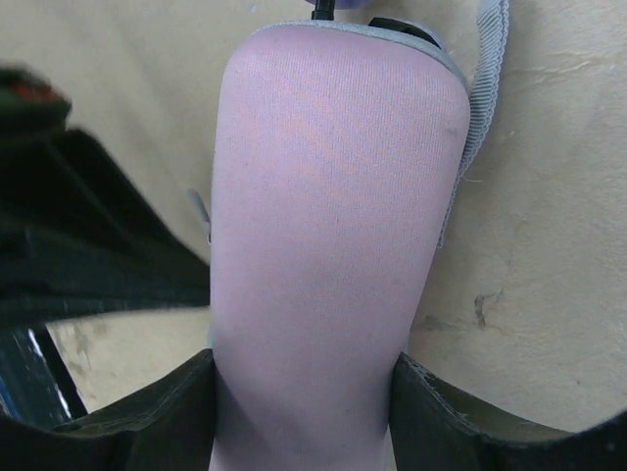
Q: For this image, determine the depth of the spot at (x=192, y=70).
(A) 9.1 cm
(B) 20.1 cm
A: (B)
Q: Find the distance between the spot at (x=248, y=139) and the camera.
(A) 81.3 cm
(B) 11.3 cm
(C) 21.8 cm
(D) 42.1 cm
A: (B)
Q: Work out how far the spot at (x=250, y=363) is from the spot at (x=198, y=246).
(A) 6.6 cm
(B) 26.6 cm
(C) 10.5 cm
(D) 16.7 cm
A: (C)
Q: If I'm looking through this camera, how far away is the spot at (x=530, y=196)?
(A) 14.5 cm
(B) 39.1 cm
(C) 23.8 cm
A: (A)
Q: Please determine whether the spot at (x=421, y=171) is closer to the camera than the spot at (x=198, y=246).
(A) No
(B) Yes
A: (B)
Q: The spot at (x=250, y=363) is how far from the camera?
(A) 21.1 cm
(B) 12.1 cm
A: (B)
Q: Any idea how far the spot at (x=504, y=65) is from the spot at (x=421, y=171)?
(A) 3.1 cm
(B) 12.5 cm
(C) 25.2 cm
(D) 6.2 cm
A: (D)
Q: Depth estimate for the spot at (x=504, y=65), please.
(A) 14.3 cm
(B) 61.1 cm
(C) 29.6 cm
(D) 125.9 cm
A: (A)
